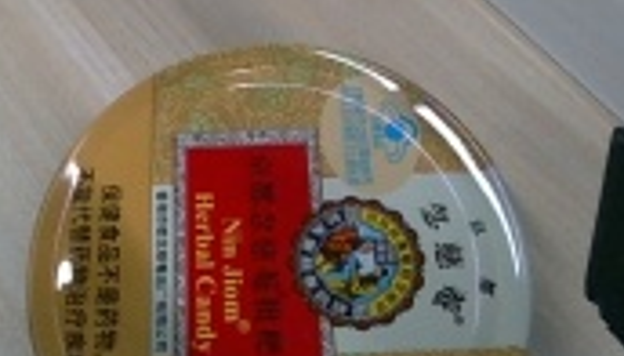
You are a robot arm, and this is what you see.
<question>Report the depth value at point <560, 263>.</question>
<answer>I'd say 13.8 cm.</answer>
<question>Judge whether the round gold tin at <281, 274> lies more than 5.3 cm away from the camera.</question>
<answer>yes</answer>
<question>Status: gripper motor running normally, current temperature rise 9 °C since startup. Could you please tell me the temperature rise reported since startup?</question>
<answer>The reported temperature rise since startup is 9 °C.</answer>
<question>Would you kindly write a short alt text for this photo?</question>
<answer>A shiny round tin of Nin Jiom Herbal Candy lies on a pale wood-grain surface.</answer>
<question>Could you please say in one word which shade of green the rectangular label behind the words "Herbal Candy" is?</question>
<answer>Red</answer>
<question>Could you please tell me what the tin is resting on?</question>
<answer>A light wood-grain surface</answer>
